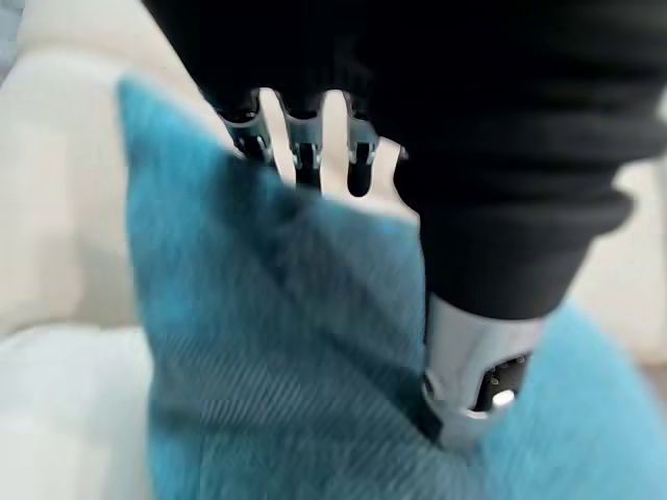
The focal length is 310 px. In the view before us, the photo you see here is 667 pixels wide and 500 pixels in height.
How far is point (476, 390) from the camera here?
82 millimetres

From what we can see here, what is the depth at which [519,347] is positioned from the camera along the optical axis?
70 millimetres

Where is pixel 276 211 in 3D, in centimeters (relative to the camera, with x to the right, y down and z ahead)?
(-3.1, -2.2, 14.7)

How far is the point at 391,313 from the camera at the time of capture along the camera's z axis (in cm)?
12.7

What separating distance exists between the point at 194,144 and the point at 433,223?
5.17 inches

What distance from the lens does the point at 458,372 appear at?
8.1cm

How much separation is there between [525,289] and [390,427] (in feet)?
0.242

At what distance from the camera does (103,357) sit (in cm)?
13.0

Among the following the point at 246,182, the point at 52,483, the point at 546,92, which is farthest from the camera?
the point at 246,182

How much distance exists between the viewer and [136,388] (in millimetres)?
126

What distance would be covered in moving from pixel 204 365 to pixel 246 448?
33 mm

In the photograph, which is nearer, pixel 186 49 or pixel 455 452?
pixel 186 49

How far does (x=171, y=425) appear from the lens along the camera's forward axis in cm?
11.2

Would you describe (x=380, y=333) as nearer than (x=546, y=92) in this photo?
No

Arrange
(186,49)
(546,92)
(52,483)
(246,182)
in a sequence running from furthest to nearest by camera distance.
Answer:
(246,182), (52,483), (186,49), (546,92)

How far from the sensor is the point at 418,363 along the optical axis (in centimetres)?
11.7

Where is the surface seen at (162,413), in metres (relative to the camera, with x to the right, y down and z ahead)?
(-0.065, 0.055, 0.113)

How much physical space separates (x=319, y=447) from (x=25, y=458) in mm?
93

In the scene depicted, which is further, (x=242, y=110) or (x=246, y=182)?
(x=246, y=182)

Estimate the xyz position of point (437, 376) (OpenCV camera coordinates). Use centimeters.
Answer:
(2.6, 3.2, 8.7)

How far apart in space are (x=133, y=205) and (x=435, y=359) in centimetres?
13.9

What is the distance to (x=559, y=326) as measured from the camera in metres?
0.133
